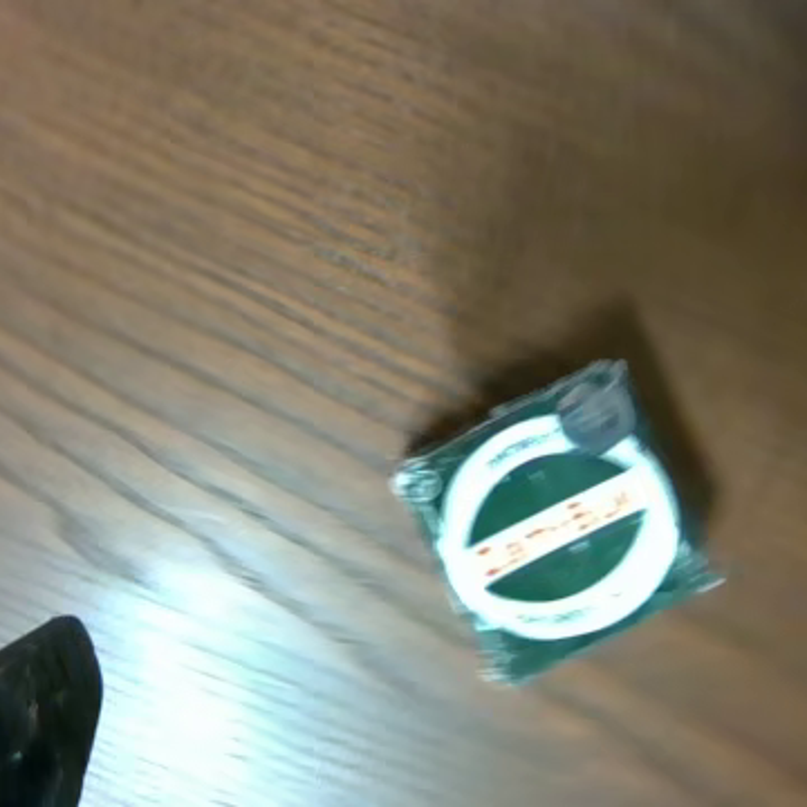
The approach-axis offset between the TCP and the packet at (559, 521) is 0.075 metres.
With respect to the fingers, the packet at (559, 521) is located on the right.
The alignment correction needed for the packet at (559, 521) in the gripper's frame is 0.025 metres to the right and 0.028 metres down.
